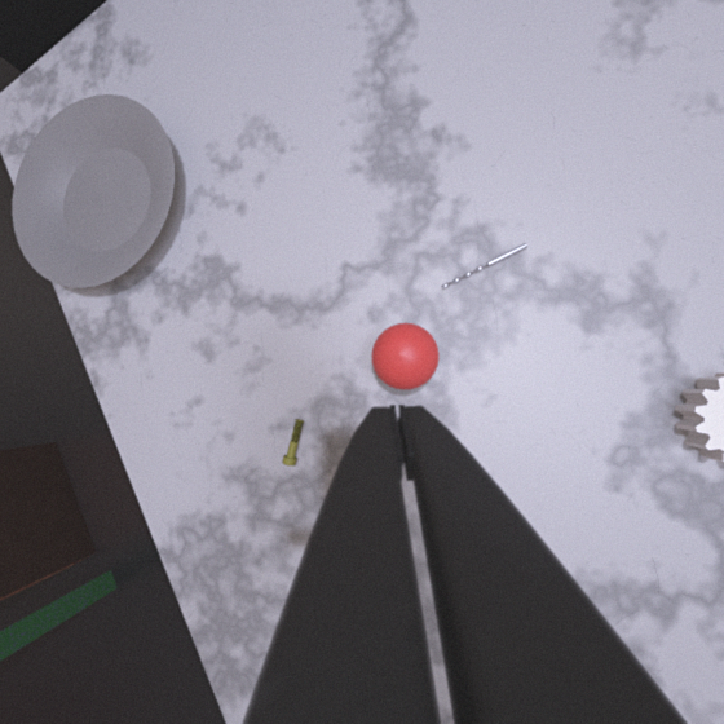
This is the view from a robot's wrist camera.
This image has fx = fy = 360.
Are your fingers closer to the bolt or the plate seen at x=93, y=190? the bolt
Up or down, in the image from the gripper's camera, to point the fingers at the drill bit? up
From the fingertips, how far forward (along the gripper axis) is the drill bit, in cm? 13.9 cm
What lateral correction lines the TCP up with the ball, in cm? right by 1.5 cm
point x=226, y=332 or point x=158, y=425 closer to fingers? point x=226, y=332
